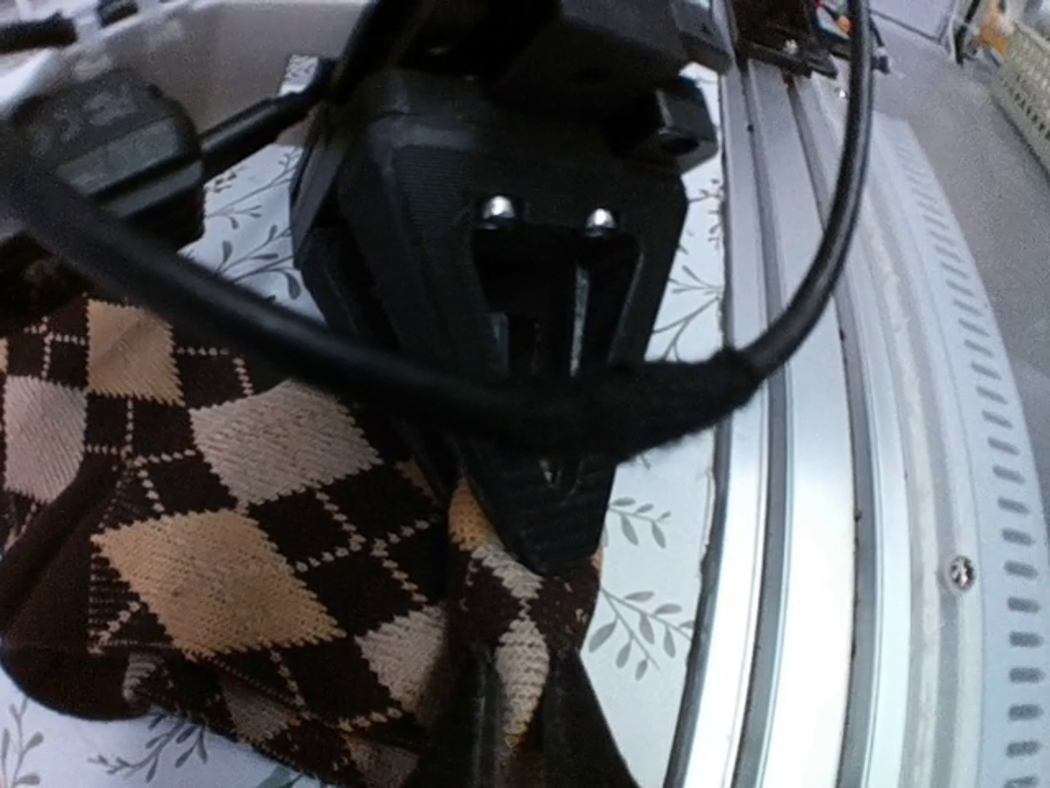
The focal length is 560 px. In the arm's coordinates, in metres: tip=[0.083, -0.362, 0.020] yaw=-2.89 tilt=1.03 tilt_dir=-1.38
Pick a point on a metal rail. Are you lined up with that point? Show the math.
Metal rail: at (919, 411)
Where the gripper would land if lowered vertically: (521, 669)
Error right in the image ≈ 0.129 m
Error up in the image ≈ 0.066 m
Image right, in the arm's axes = (cos(yaw), sin(yaw)) = (cos(-2.89), sin(-2.89)) = (-0.969, -0.249)
Image up, in the arm's axes = (-sin(yaw), cos(yaw)) = (0.249, -0.969)
Move = error right × image right + error up × image up = 0.129 × (-0.969, -0.249) + 0.066 × (0.249, -0.969) = (-0.109, -0.096) m
Goal = tip + move = (0.083, -0.362) + (-0.109, -0.096) = (-0.026, -0.458) m
Length of the move = √((-0.109)² + (-0.096)²) = 0.145 m
Lined up (within 0.02 m)? 0.145 ≥ 0.02, so no
